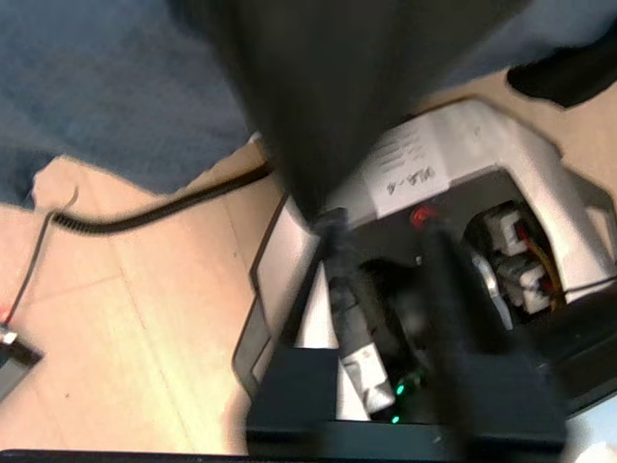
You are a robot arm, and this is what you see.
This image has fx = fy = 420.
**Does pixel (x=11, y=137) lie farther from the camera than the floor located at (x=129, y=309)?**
No.

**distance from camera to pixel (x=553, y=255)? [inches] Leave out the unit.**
21.8

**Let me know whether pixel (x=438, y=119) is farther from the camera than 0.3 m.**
Yes.

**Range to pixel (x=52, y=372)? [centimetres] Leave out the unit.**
76.7

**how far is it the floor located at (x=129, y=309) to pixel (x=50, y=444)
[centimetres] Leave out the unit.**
28.1

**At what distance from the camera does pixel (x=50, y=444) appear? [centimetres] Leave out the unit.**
78.1

